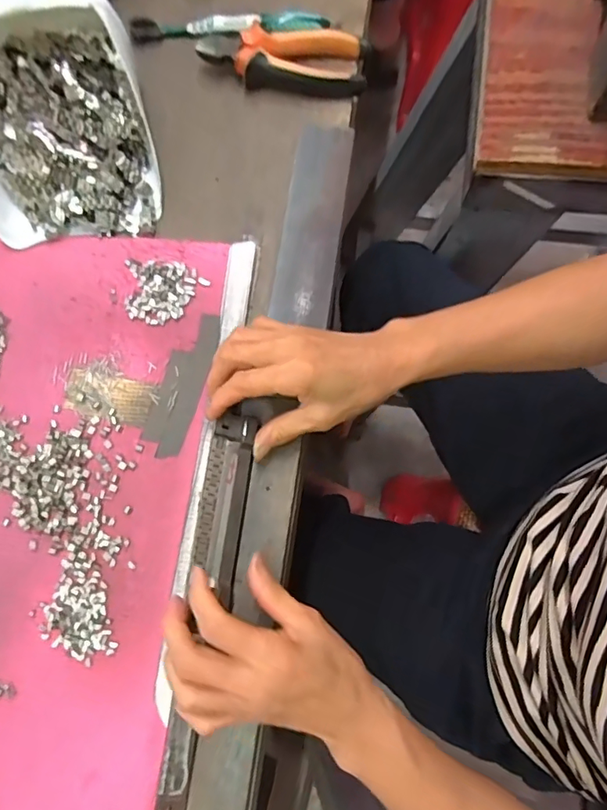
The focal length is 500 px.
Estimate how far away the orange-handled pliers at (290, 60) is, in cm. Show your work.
Opposite edges: (195, 49), (363, 59)
True size across the view ≈ 15.2 cm
Size in pixels = √((363 - 195)² + (59 - 49)²) = 168 px
Depth = focal length · true size / size in pixels = 500 · 15.2 / 168 = 45.2 cm
